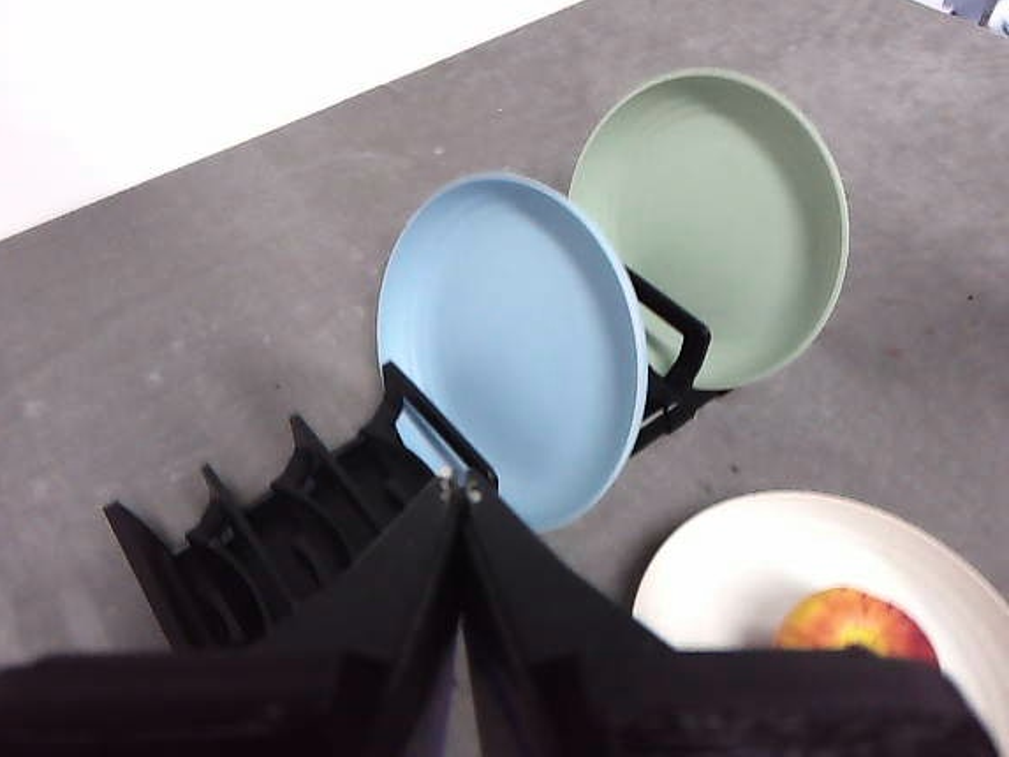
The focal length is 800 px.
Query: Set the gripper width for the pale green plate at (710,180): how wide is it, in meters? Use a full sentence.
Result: The estimated width of the pale green plate at (710,180) is 0.147 m.
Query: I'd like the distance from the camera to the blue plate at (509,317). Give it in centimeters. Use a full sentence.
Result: Relative to the camera, the blue plate at (509,317) sits at a depth of 46.8 cm.
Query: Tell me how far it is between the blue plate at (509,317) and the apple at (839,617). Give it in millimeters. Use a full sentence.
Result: The estimated distance from the apple at (839,617) to the blue plate at (509,317) is 225 mm.
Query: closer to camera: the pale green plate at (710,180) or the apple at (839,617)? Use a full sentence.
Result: Of the two, the pale green plate at (710,180) and the apple at (839,617), the one nearest the camera is the apple.
